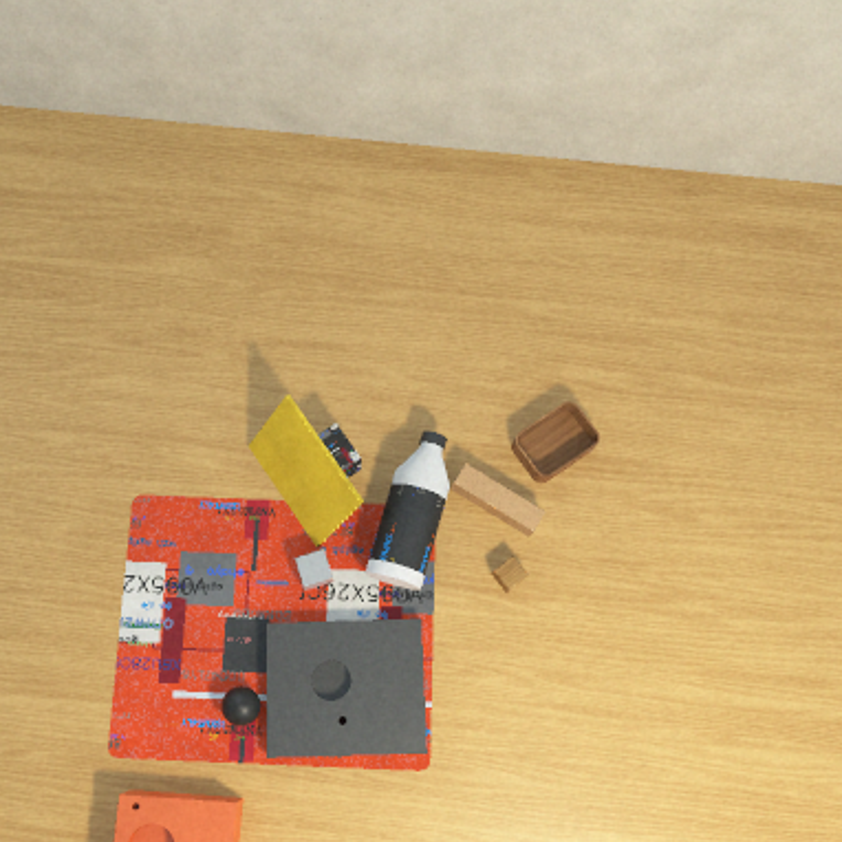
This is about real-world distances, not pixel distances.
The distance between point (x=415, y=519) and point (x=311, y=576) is 133 mm.
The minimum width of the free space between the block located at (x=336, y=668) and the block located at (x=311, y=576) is 37 mm.
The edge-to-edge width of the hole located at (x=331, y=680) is 44 mm.
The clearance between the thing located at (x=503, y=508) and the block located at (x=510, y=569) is 33 mm.
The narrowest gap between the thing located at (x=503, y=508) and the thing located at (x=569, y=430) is 34 mm.
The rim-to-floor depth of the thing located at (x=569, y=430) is 28 mm.
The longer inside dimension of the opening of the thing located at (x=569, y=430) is 82 mm.
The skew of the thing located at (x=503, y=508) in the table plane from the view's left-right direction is 32 degrees.
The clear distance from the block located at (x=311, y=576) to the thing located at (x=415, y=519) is 36 mm.
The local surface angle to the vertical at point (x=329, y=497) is 36 degrees.
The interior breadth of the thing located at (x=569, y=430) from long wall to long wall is 58 mm.
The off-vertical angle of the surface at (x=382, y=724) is 90 degrees.
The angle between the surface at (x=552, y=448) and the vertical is 90 degrees.
